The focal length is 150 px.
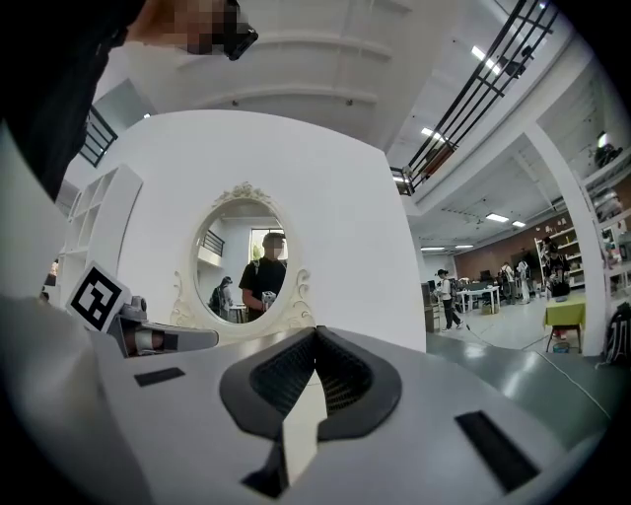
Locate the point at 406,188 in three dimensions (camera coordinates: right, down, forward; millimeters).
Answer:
(2058, -1448, 2940)

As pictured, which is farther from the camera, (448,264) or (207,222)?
(448,264)

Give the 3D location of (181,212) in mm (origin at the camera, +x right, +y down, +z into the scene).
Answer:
(-688, -206, 601)

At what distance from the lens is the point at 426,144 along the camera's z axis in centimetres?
236.2

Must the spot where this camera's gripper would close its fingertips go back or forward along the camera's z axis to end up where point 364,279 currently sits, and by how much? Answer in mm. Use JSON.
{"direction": "forward", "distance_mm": 545}

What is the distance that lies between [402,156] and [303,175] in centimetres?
572.1

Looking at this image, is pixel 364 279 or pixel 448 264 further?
pixel 448 264

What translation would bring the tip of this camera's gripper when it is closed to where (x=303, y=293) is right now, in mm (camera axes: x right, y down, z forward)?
(-44, 111, 478)

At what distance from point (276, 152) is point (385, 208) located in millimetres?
722

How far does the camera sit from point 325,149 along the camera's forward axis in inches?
33.62

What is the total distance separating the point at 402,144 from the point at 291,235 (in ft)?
19.005

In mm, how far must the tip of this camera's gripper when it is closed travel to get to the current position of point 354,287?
568

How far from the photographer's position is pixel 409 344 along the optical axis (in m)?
0.590

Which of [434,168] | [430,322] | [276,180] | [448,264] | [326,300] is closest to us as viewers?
[326,300]

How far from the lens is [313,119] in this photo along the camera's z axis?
328.9 centimetres

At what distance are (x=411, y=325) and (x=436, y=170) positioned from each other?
316.1 centimetres

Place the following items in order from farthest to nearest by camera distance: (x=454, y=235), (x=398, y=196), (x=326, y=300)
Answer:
1. (x=454, y=235)
2. (x=398, y=196)
3. (x=326, y=300)

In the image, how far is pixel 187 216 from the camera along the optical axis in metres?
0.601

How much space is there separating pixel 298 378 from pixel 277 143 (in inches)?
43.10

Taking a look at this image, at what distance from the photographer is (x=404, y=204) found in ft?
8.955

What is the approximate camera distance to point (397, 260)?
702 mm

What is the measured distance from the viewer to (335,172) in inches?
31.62

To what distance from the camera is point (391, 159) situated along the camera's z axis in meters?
4.569

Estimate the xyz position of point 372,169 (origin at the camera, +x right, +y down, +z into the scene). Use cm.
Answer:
(36.4, -54.1, 86.1)

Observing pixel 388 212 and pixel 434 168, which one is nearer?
pixel 388 212

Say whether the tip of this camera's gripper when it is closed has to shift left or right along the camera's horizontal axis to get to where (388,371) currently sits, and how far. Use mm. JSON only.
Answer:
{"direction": "right", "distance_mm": 36}

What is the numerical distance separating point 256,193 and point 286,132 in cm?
59.3
